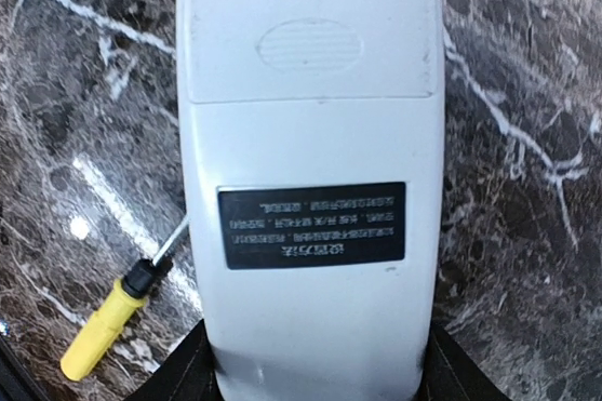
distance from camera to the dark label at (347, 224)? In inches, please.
It's about 2.8 in away.

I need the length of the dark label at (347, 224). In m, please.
close to 0.036 m

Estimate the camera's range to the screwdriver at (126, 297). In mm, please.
Roughly 160 mm from the viewpoint.

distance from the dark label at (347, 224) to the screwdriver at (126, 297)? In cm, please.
It's about 14.8 cm.

